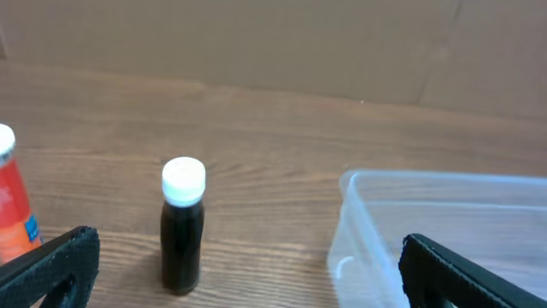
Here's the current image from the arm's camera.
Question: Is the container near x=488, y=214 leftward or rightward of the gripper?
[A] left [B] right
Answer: B

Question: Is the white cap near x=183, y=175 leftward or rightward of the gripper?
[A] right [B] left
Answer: B

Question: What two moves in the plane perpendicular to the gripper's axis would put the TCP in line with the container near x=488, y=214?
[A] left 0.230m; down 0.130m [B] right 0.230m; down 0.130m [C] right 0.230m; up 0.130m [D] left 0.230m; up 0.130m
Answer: B

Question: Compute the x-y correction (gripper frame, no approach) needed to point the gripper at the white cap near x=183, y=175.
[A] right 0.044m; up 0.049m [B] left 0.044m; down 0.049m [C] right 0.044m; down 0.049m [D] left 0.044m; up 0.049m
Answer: B

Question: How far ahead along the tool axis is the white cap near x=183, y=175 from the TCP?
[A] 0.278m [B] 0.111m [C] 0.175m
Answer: B

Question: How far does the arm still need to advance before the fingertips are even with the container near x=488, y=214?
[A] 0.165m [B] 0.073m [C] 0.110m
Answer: A

